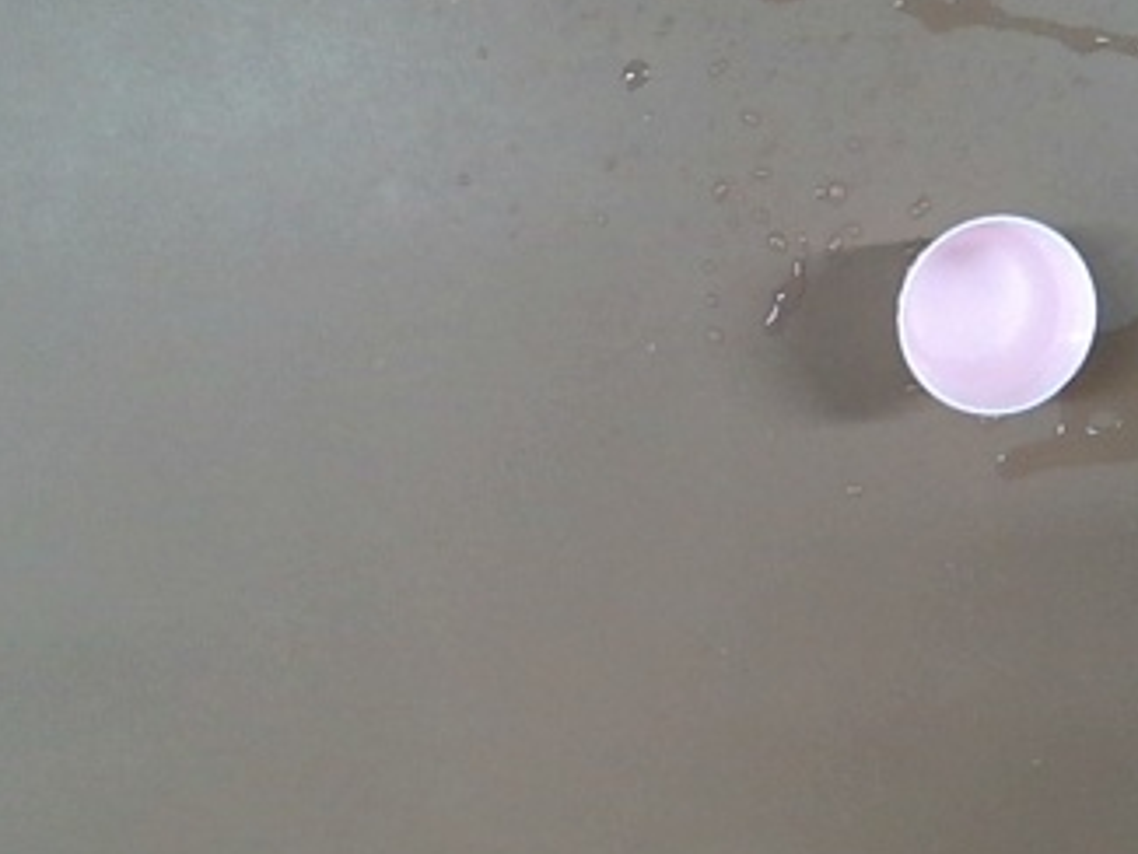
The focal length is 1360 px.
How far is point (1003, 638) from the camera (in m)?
0.64
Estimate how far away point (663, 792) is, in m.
0.67
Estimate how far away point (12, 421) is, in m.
0.64
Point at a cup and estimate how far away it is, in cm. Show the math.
Pixel: (996, 316)
Opposite edges: (898, 316), (1097, 316)
Span in the image = 1097 - 898 = 199 px
Real span: about 8.2 cm
Depth = focal length * real span / span in the image = 1360 * 8.2 / 199 = 56.0 cm
